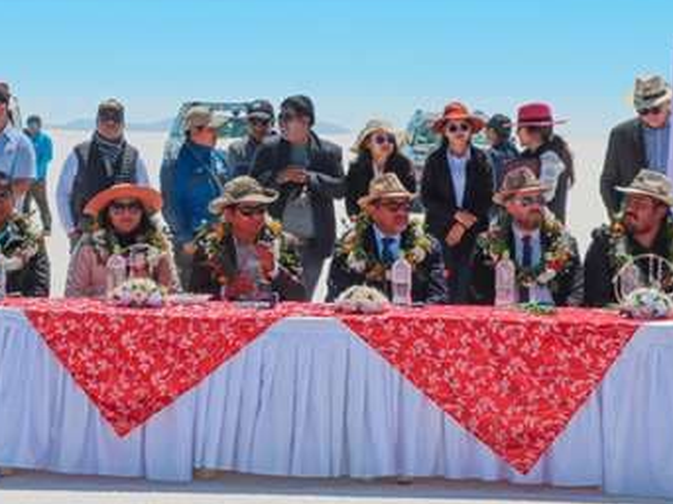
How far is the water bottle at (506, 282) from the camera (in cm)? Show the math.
Endpoints: (505, 255), (505, 308)
Actual size: about 23.9 cm
Size in pixels = 308 - 255 = 53 px
Focal length: about 1630 px
Depth = focal length * actual size / size in pixels = 1630 * 23.9 / 53 = 735.0 cm
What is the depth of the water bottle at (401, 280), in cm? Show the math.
Endpoints: (400, 255), (400, 305)
Actual size: about 23.1 cm
Size in pixels = 305 - 255 = 50 px
Depth = focal length * actual size / size in pixels = 1630 * 23.1 / 50 = 753.1 cm
